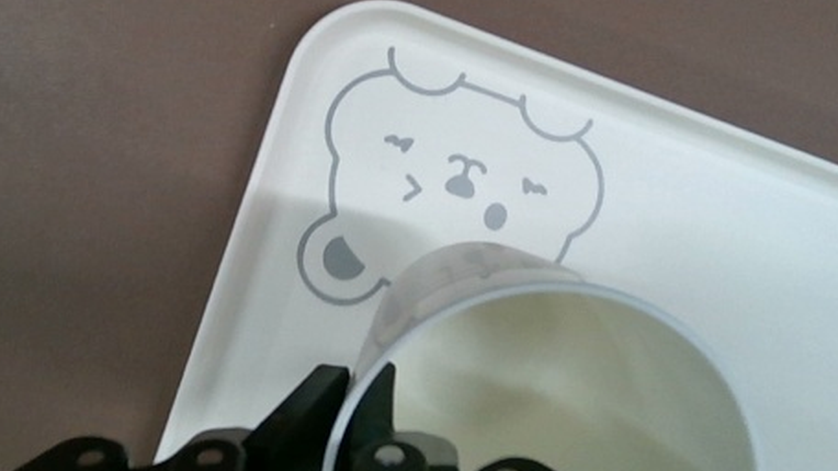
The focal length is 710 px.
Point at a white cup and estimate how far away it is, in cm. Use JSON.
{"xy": [522, 361], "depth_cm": 21.3}
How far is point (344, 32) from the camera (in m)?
0.24
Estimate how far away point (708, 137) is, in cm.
26.3
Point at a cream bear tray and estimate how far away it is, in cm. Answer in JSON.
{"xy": [425, 133], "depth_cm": 25.0}
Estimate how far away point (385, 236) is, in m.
0.25
